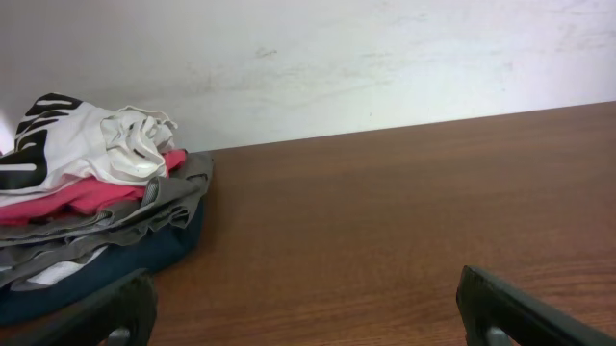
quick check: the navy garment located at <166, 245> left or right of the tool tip left
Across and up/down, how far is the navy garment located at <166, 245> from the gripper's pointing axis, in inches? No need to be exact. left 6 inches / down 5 inches
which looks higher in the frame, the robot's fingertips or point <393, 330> the robot's fingertips
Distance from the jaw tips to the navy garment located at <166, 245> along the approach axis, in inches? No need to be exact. 7 inches
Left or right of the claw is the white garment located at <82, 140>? left
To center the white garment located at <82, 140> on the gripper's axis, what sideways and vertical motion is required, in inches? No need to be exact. left 10 inches / down 2 inches
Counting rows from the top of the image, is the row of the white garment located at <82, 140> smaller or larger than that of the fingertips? smaller
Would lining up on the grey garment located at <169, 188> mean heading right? no
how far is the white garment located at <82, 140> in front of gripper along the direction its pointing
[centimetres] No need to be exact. 27 centimetres
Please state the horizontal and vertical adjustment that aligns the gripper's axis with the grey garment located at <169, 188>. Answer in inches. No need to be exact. left 6 inches / down 4 inches
